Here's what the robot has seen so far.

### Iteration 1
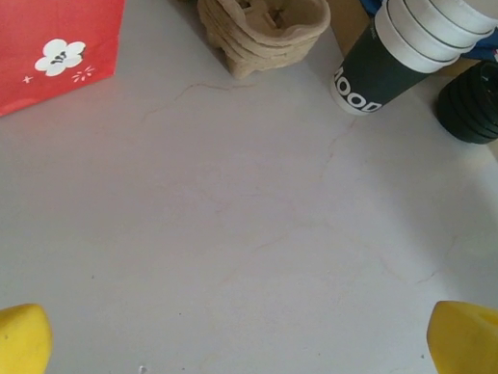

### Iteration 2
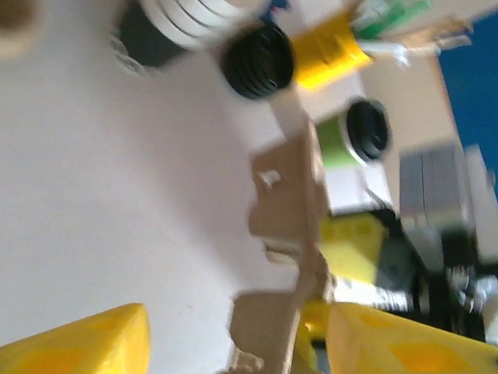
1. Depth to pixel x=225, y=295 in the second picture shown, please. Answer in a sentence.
Pixel x=225, y=295 in the second picture shown lies at roughly 42.6 cm from the camera.
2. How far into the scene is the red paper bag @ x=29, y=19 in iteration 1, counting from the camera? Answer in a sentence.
The distance from the camera to the red paper bag @ x=29, y=19 in iteration 1 is 21.6 cm.
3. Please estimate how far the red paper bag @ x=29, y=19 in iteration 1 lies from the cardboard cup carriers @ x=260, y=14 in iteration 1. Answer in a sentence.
The straight-line distance between the red paper bag @ x=29, y=19 in iteration 1 and the cardboard cup carriers @ x=260, y=14 in iteration 1 is 22.5 cm.
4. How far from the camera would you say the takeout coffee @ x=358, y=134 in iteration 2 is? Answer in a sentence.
The estimated depth of the takeout coffee @ x=358, y=134 in iteration 2 from the camera is 48.1 cm.
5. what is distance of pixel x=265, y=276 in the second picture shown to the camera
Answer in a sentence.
The z-distance from the camera to pixel x=265, y=276 in the second picture shown is 47.6 cm.
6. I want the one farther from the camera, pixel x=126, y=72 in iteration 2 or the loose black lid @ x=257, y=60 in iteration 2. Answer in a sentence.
Given pixel x=126, y=72 in iteration 2 and the loose black lid @ x=257, y=60 in iteration 2, the farther one from the lens is the loose black lid @ x=257, y=60 in iteration 2.
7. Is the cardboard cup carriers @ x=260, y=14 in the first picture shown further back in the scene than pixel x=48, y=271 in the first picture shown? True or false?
True
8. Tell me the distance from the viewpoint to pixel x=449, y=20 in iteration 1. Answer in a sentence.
Pixel x=449, y=20 in iteration 1 appears at a camera distance of 30.4 cm.
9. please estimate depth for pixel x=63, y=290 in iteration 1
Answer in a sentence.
Pixel x=63, y=290 in iteration 1 appears at a camera distance of 25.3 cm.
